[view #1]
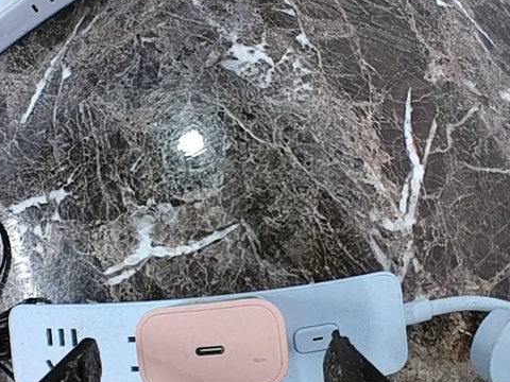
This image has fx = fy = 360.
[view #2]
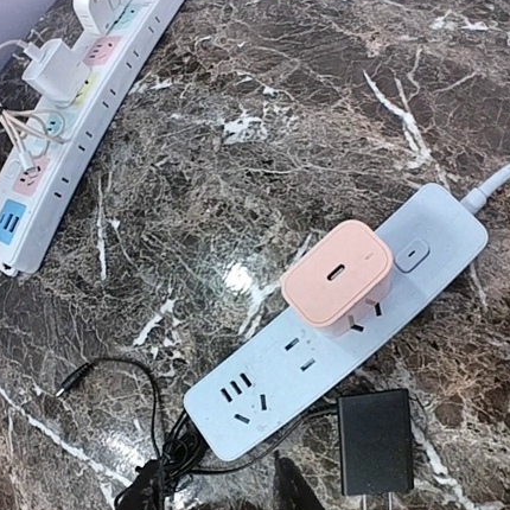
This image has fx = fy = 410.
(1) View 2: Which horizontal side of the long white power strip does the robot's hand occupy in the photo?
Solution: right
